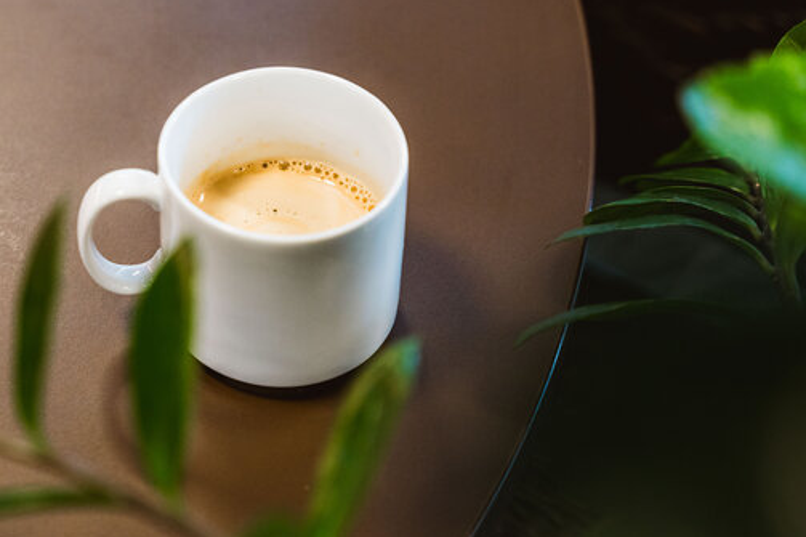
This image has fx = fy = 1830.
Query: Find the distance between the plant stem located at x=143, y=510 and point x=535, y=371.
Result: ~0.282m.
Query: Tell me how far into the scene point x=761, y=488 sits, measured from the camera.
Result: ~0.456m.
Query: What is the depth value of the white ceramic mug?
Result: ~0.616m.
